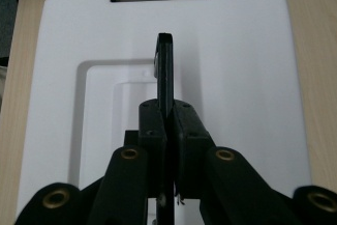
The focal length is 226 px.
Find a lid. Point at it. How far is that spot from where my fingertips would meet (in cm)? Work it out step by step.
Where the fingertips would meet: at (159, 113), depth ~ 11.2 cm
Lid: at (244, 80), depth ~ 13.3 cm
Ahead = object depth - fingertip depth = 13.3 - 11.2 = 2.1 cm
Right of the fingertips ~ 5.3 cm
Down from the fingertips ~ -1.8 cm
Distance = sqrt(ahead**2 + right**2 + down**2) = sqrt(2.1**2 + 5.3**2 + (-1.8)**2) = 6.0 cm
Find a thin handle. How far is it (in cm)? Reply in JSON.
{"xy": [166, 69], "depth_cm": 9.6}
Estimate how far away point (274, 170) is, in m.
0.110
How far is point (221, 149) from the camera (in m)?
0.071
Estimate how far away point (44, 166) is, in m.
0.132
